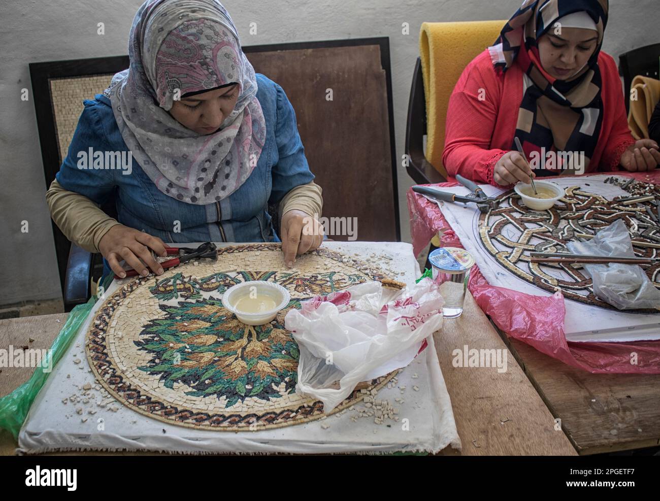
**Work out how far the thin brush is from the camera's viewpoint. Give it in inches. Reply in plain English.**
The thin brush appears at a camera distance of 61.3in.

**Which of the point at (435, 149) and the white plastic bag seen at (361, 336) is at the greater distance from the camera? Reply in plain English.**
Comparing the white plastic bag seen at (361, 336) and the point at (435, 149), the more distant object is the point at (435, 149).

**Kindly provide the distance between the small white bowl with paste seen at (255, 301) and the white plastic bag seen at (361, 336). Give it in inches. Reply in plain English.**
The Euclidean distance from the small white bowl with paste seen at (255, 301) to the white plastic bag seen at (361, 336) measures 8.0in.

